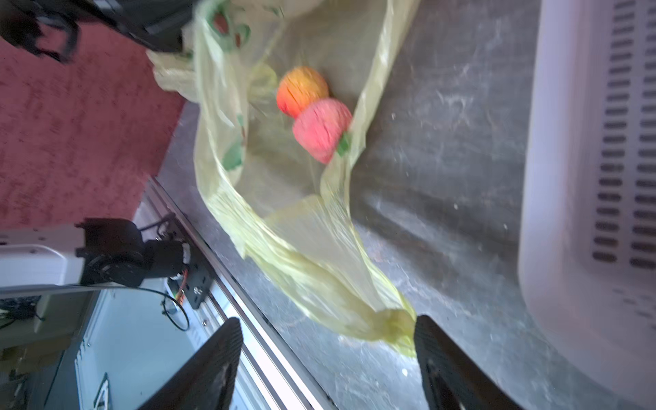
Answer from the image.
1. Looking at the wrist camera feed, what's the up/down separation between the white basket located at <588, 217> and the gripper's pointing line? Report lengths in inches.
up: 0.2 in
2. What's the sideways correction so the jaws line up with the white basket located at <588, 217>? Report lengths in inches.
right: 7.4 in
3. Along the viewing direction, how far away is the white basket located at <588, 217>? Report lengths in inches.
6.4 in
